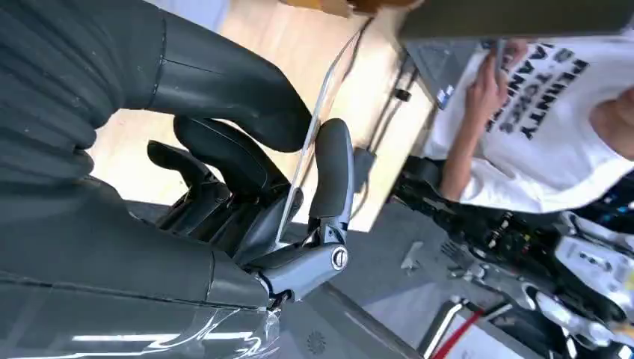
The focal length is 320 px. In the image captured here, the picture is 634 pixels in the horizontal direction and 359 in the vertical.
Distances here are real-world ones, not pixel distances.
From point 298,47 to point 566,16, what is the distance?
0.785 feet

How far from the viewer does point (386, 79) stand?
1.630 ft

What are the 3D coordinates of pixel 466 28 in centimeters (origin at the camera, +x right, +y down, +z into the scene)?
(16.4, -16.9, 35.4)

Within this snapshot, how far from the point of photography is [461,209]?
2.161 m

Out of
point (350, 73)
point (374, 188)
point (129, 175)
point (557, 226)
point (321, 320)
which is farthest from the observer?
point (557, 226)

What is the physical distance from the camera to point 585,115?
723 mm

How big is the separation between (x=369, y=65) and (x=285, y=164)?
7.32 inches

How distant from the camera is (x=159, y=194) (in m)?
0.284

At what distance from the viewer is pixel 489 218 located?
2039mm

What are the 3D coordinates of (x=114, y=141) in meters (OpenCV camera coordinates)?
(-0.149, -0.030, 0.236)

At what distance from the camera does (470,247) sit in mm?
1966

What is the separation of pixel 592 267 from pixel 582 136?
123.2 cm

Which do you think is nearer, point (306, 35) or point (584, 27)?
point (584, 27)

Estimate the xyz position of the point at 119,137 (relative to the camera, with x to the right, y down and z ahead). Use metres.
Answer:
(-0.147, -0.033, 0.238)

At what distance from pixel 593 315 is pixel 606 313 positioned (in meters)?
0.052

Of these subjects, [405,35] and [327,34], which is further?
[405,35]

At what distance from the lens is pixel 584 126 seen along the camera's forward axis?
72.5cm

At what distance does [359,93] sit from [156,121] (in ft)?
0.936

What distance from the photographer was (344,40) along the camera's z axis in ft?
1.260

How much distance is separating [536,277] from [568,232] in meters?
0.389

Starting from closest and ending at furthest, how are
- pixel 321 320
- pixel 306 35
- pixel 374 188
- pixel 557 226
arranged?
1. pixel 306 35
2. pixel 374 188
3. pixel 321 320
4. pixel 557 226

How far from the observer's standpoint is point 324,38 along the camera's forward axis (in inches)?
14.14
